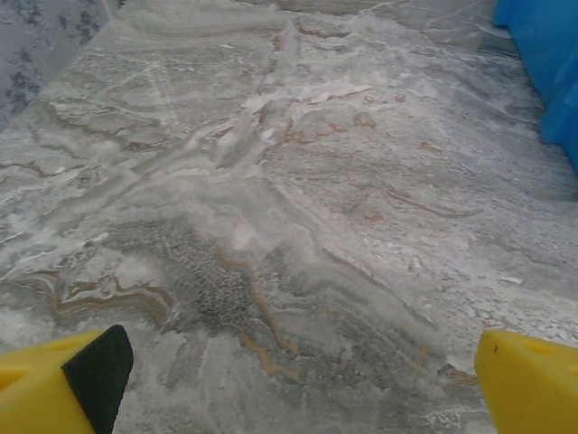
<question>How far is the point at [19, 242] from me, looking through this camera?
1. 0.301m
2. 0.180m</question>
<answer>2</answer>
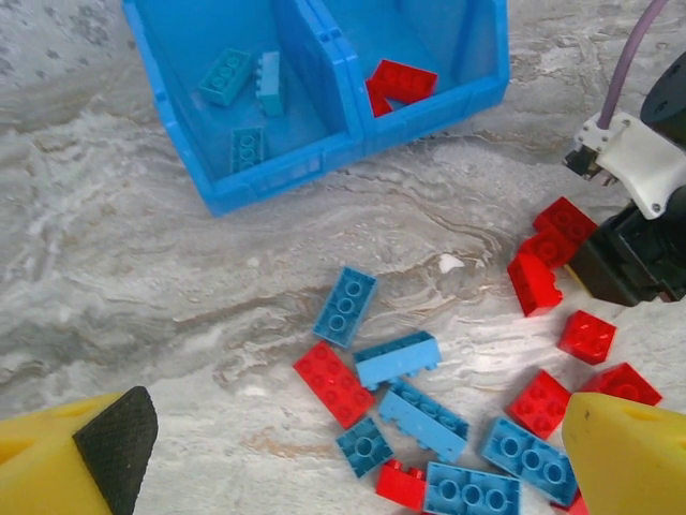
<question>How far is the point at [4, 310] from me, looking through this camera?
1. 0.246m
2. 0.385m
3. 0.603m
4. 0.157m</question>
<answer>2</answer>
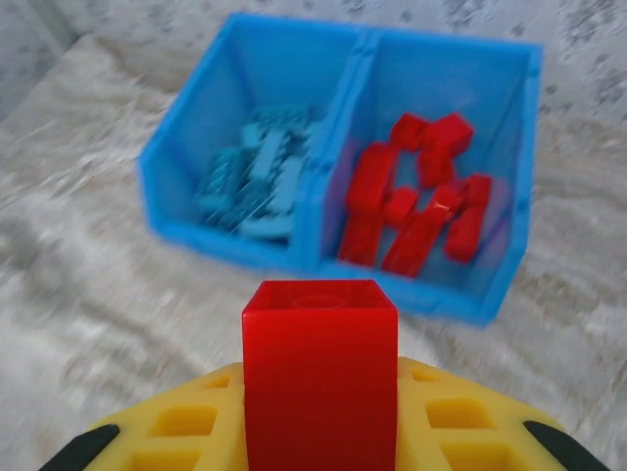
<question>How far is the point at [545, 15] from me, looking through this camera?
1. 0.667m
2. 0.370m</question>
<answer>2</answer>
